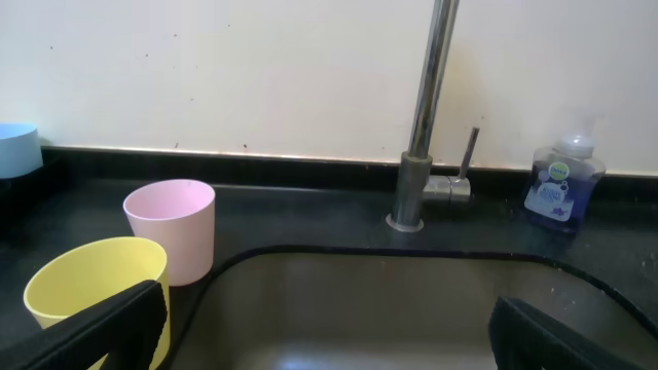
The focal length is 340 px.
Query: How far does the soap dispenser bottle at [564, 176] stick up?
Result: It's 0.121 m tall.
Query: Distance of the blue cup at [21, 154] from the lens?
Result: Depth: 0.429 m.
